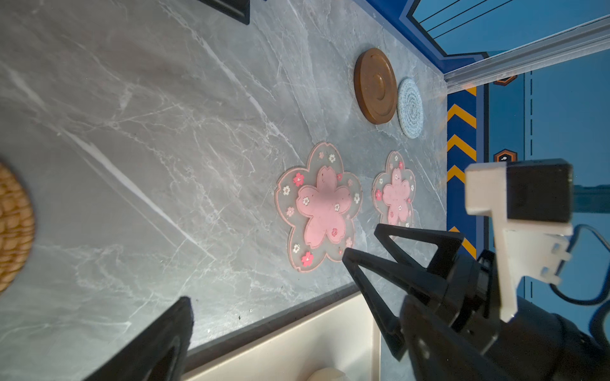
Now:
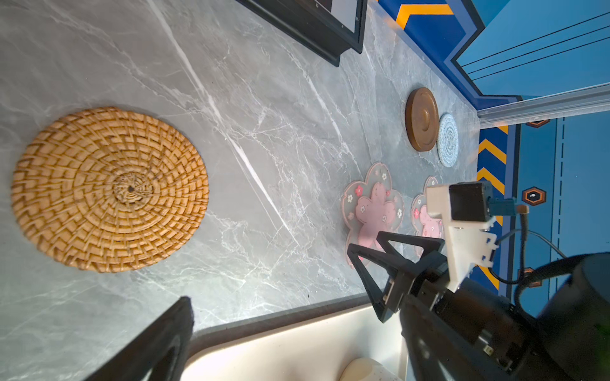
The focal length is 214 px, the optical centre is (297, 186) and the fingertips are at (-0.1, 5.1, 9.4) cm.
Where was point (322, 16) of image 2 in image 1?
out of view
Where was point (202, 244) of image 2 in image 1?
[38, 291]
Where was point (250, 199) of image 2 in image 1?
[122, 213]
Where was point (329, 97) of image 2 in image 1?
[240, 65]
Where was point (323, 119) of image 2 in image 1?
[235, 95]
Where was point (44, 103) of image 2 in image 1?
out of view
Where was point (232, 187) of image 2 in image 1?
[83, 201]
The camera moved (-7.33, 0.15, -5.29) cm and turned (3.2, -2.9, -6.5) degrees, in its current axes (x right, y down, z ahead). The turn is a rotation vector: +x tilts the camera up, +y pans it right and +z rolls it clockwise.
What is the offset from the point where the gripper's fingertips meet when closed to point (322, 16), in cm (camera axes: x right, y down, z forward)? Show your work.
Match in image 1: out of view, so can't triangulate
Estimated depth ≈ 21.2 cm
Right of the camera ≈ 2.6 cm
Down from the camera ≈ -15.8 cm
Offset = (right, down, depth) - fingertips = (2.6, -15.8, 21.2) - (-0.1, 5.1, 9.4) = (2.7, -20.9, 11.8) cm
Between the fingers? no
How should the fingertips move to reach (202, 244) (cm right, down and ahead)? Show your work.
Match in image 1: (38, 291)
Lens distortion: small
Without the rotation = (38, 291) rotated by (-3.2, 2.9, 6.5) degrees = (47, 271)
Disparity in x = 47 - 202 = -155 px
Pixels from centre = 47 - 297 = -250 px
Depth = (focal length × move right - pixels from centre × move ahead) / disparity = (214 × (-7.33) - (-250) × (-5.29)) / (-155) = (-1568.62 - 1322.5) / (-155) = -2891.12 / (-155) = 18.7 cm
Right of the camera ≈ -8.3 cm
Down from the camera ≈ 4.7 cm
Offset = (right, down, depth) - fingertips = (-8.3, 4.7, 18.7) - (-0.1, 5.1, 9.4) = (-8.2, -0.4, 9.3) cm
Between the fingers? no
